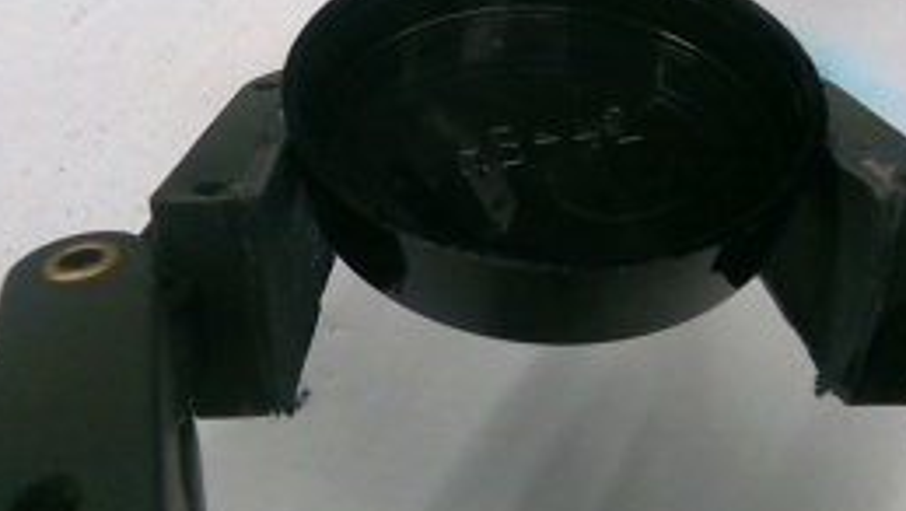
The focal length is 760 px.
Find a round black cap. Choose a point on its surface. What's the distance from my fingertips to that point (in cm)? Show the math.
Where the fingertips would meet: pixel (527, 139), depth ≈ 10.8 cm
Round black cap: pixel (554, 162), depth ≈ 8.1 cm
Forward = object depth - fingertip depth = 8.1 - 10.8 = -2.7 cm
Right of the fingertips ≈ 0.2 cm
Down from the fingertips ≈ 0.4 cm
Total distance = √(forward² + right² + down²) = √((-2.7)² + 0.2² + 0.4²) = 2.7 cm
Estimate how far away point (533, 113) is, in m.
0.083
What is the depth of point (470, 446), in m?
0.129
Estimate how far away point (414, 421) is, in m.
0.132
